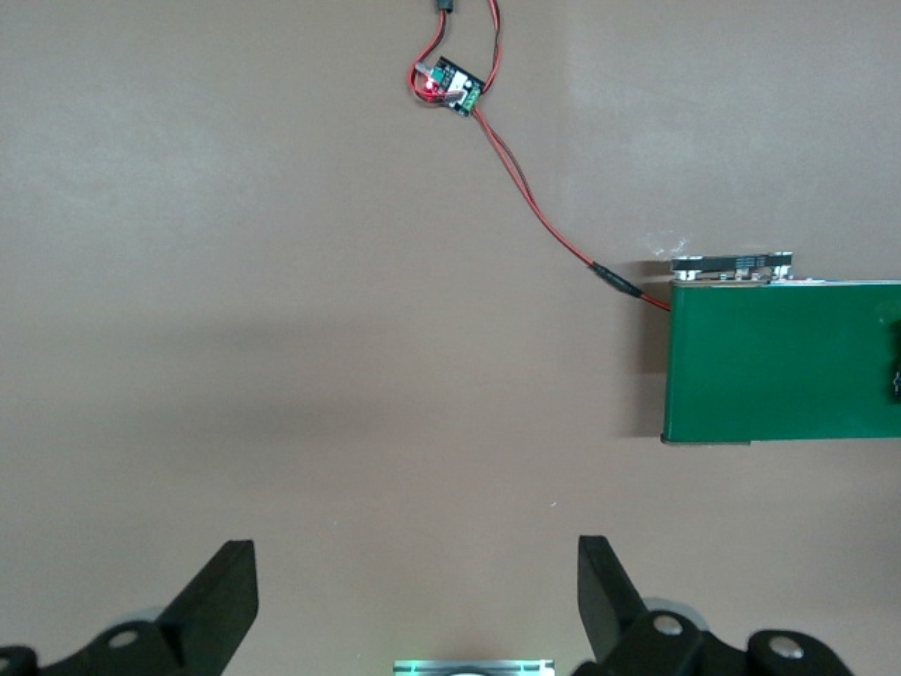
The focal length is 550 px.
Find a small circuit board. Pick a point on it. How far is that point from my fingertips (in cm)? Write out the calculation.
Where the fingertips would meet: pixel (420, 550), depth ≈ 16.4 cm
Small circuit board: pixel (448, 78), depth ≈ 50.6 cm
Ahead = object depth − fingertip depth = 50.6 − 16.4 = 34.2 cm
Right of the fingertips ≈ 0.4 cm
Down from the fingertips ≈ -31.0 cm
Total distance = √(ahead² + right² + down²) = √(34.2² + 0.4² + (-31.0)²) = 46.2 cm
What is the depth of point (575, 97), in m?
0.516
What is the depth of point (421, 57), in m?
0.506
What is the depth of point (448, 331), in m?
0.570
